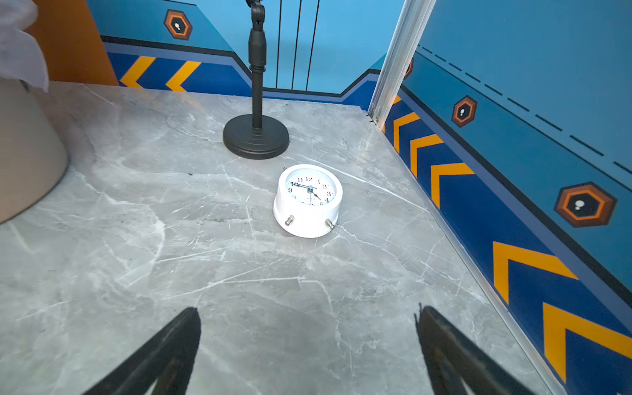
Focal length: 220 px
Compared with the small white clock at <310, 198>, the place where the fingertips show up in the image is lower.
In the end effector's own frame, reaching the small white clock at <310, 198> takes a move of 5 mm right, 42 mm down and 177 mm forward.
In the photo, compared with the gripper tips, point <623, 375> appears lower.
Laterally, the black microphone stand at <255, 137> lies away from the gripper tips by 83 mm left.
